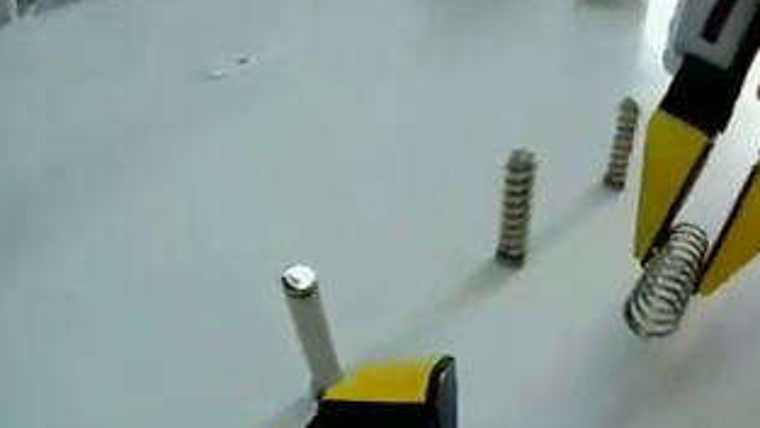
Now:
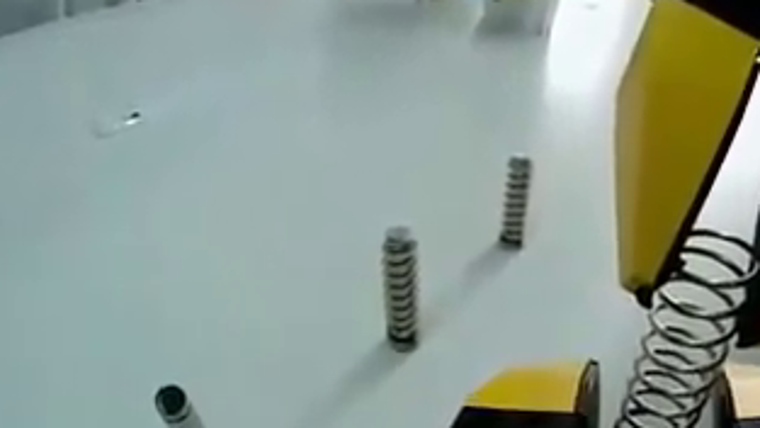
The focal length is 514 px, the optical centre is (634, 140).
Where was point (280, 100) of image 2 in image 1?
[388, 53]
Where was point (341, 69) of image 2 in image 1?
[446, 28]
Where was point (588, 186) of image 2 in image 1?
hidden
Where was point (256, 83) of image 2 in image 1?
[363, 37]
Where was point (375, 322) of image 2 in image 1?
[484, 243]
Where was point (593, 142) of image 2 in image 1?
hidden
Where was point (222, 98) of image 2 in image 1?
[329, 49]
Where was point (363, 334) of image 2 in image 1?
[472, 253]
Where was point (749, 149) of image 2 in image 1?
out of view
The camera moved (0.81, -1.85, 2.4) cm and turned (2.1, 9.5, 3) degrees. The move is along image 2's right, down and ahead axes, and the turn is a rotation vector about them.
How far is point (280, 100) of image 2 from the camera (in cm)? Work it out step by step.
Match in image 1: (388, 53)
Lens distortion: too large to triangulate
Estimated depth ≈ 39.1 cm
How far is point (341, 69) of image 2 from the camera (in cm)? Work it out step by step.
Match in image 1: (446, 28)
Lens distortion: too large to triangulate
Estimated depth ≈ 50.0 cm
